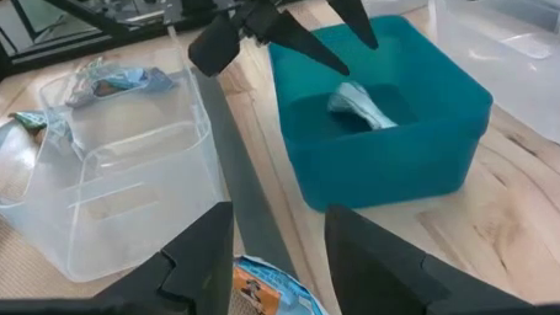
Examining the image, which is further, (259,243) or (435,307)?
(259,243)

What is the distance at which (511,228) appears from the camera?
254 mm

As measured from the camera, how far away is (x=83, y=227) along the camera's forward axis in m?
0.238

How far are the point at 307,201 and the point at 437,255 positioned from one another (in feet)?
0.293

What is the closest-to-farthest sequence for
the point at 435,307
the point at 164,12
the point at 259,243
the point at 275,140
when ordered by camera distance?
the point at 435,307 → the point at 259,243 → the point at 275,140 → the point at 164,12

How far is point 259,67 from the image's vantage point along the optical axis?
0.506 m

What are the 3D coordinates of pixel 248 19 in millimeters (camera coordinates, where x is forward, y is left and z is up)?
(278, 23, 97)

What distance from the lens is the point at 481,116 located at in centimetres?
23.8

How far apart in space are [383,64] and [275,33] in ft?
0.500

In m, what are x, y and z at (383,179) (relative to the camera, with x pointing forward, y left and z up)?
(0.265, -0.066, -0.014)

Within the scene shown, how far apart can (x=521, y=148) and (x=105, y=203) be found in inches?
11.60

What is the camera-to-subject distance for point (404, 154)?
25.2 cm

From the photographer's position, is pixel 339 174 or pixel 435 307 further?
pixel 339 174

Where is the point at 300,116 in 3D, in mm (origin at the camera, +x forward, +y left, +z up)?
(387, -19, 40)

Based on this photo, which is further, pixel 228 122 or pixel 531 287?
pixel 228 122

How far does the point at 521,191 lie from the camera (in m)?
0.276

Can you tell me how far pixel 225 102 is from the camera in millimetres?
446

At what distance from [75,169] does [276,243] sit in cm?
21.1

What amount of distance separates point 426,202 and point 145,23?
589 mm

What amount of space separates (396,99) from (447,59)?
92 mm

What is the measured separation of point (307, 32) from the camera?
29.8 cm

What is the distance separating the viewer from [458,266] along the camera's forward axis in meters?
0.237

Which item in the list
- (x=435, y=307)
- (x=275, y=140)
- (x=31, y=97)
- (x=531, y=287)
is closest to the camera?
(x=435, y=307)
